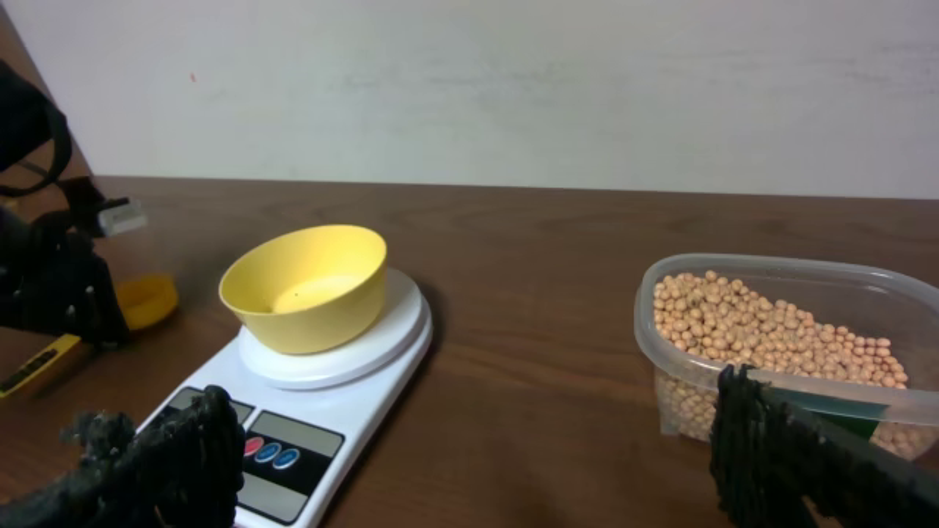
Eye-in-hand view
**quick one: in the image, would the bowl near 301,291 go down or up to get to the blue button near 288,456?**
down

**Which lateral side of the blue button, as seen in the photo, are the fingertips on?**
right

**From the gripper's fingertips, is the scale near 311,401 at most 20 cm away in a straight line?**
no

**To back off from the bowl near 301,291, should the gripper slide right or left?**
right

